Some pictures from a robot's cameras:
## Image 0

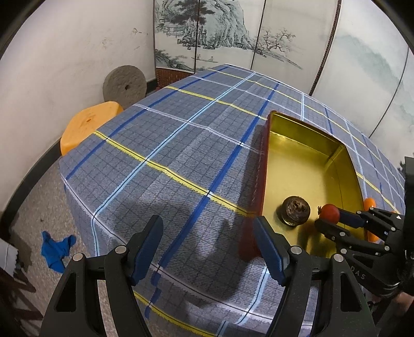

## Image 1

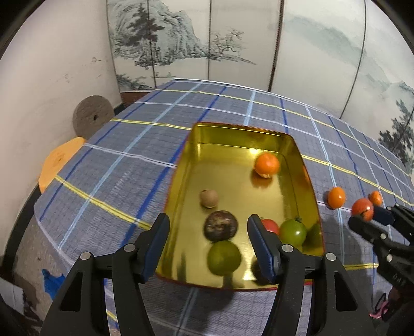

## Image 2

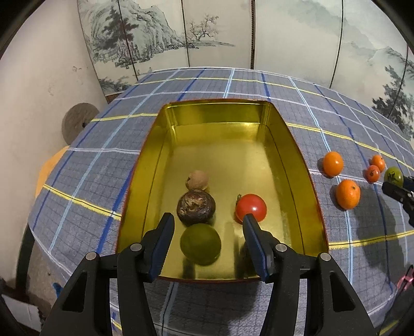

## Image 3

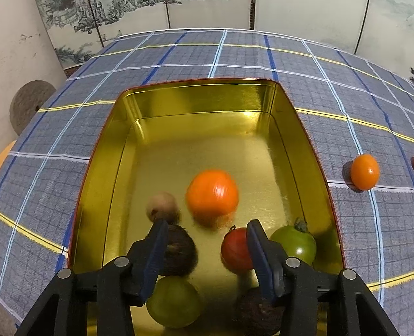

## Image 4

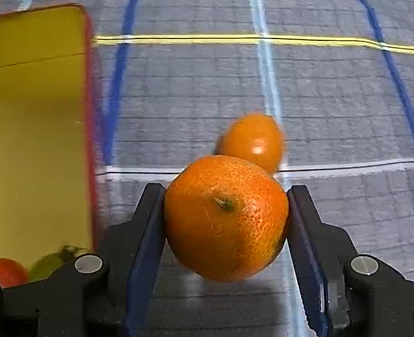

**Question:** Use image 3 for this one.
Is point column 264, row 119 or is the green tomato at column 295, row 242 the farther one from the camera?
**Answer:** point column 264, row 119

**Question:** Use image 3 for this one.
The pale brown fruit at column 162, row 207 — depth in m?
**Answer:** 0.150 m

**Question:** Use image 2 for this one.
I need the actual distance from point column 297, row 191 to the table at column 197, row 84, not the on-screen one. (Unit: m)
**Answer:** 0.376 m

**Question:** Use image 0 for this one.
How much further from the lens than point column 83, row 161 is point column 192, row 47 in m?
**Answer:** 0.819 m

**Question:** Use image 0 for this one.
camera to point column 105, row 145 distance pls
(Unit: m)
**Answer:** 0.230 m

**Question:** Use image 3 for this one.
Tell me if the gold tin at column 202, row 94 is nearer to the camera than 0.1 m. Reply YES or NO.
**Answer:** NO

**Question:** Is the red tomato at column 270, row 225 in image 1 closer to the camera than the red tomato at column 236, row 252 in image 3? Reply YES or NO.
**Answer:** NO

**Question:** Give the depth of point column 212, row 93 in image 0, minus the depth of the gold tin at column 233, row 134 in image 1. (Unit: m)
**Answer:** 0.090 m

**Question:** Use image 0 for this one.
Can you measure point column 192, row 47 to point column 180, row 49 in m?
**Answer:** 0.130 m

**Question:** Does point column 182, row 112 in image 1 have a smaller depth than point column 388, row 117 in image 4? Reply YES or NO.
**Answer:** NO

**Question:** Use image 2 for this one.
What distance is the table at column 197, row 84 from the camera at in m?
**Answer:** 0.390 m

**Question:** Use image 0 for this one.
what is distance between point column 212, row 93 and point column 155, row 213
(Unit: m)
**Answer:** 0.317 m

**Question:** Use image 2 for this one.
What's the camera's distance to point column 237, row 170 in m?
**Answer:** 0.205 m

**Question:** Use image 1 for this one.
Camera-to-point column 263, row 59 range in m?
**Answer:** 0.677 m

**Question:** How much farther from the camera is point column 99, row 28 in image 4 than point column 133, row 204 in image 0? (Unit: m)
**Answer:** 0.090 m

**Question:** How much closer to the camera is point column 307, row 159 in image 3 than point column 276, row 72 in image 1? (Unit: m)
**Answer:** 0.540 m

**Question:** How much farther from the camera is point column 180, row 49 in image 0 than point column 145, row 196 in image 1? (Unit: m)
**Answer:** 0.850 m

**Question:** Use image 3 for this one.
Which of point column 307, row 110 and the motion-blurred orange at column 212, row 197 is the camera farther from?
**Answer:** point column 307, row 110

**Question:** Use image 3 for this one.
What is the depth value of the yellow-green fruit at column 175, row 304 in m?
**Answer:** 0.099 m

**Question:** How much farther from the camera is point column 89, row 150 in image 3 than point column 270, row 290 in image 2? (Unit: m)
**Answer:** 0.102 m

